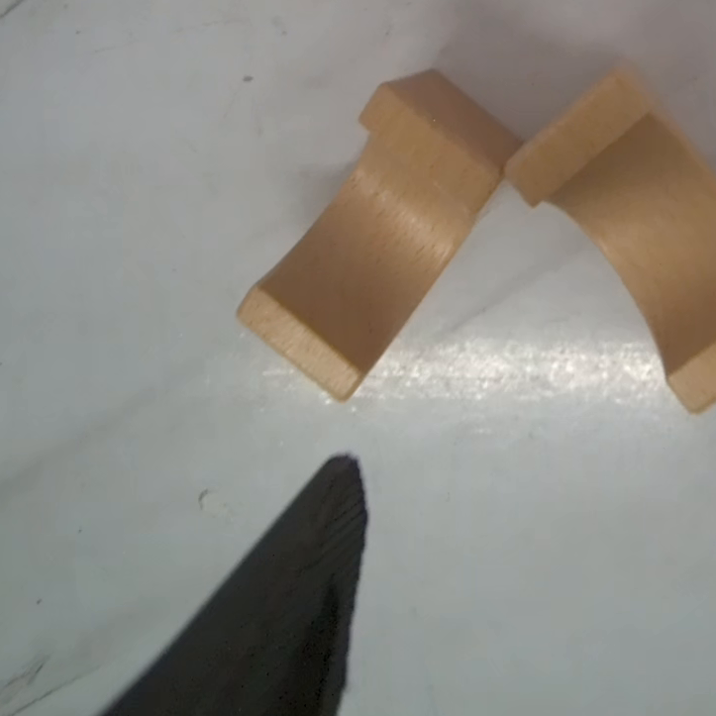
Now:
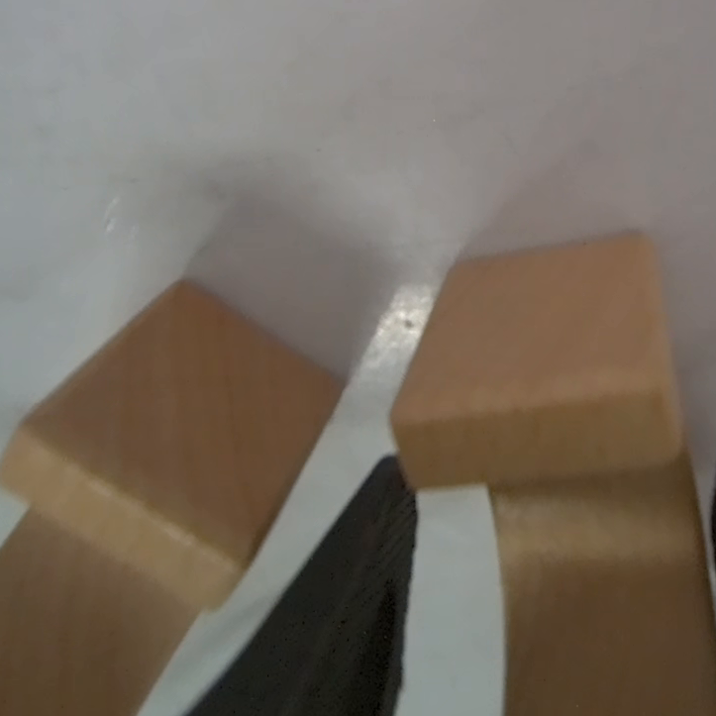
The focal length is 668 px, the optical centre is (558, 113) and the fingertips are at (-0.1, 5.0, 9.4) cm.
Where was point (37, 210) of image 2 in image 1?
[344, 23]
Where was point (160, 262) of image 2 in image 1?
[418, 57]
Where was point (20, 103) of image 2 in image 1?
out of view
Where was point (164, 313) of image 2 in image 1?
[427, 78]
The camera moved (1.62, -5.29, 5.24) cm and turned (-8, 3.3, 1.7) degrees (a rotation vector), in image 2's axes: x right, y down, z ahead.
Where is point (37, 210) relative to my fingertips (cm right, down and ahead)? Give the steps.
Match in image 1: (344, 23)
Lens distortion: small
Without the rotation = (344, 23) rotated by (8, -3.3, -1.7) degrees = (290, -70)
Parallax in y = -70 - 210 = -280 px
Pixels from centre = -70 - 113 = -183 px
Depth = (focal length · move down - pixels from centre · move ahead) / parallax = (668 · (-5.29) - (-183) · 5.24) / (-280) = (-3533.72 - (-958.92)) / (-280) = -2574.8 / (-280) = 9.2 cm
Right of the camera = (x - centre x) · depth / focal length = (37 - 558) · 9.2 / 668 = -7.2 cm
Down from the camera = (y - centre y) · depth / focal length = (210 - 113) · 9.2 / 668 = 1.3 cm
From the fingertips = (right, down, depth) - fingertips = (-7.2, 1.3, 9.2) - (-0.1, 5.0, 9.4) = (-7.1, -3.7, -0.2) cm
If I closed now, would that point be between the fingertips? no
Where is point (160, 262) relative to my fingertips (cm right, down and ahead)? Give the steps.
Match in image 1: (418, 57)
Lens distortion: small
Without the rotation = (418, 57) rotated by (8, -3.3, -1.7) degrees = (371, -35)
Parallax in y = -35 - 262 = -297 px
Pixels from centre = -35 - 113 = -148 px
Depth = (focal length · move down - pixels from centre · move ahead) / parallax = (668 · (-5.29) - (-148) · 5.24) / (-297) = (-3533.72 - (-775.52)) / (-297) = -2758.2 / (-297) = 9.3 cm
Right of the camera = (x - centre x) · depth / focal length = (160 - 558) · 9.3 / 668 = -5.5 cm
Down from the camera = (y - centre y) · depth / focal length = (262 - 113) · 9.3 / 668 = 2.1 cm
From the fingertips = (right, down, depth) - fingertips = (-5.5, 2.1, 9.3) - (-0.1, 5.0, 9.4) = (-5.4, -2.9, -0.1) cm
If I closed now, would that point be between the fingertips? no
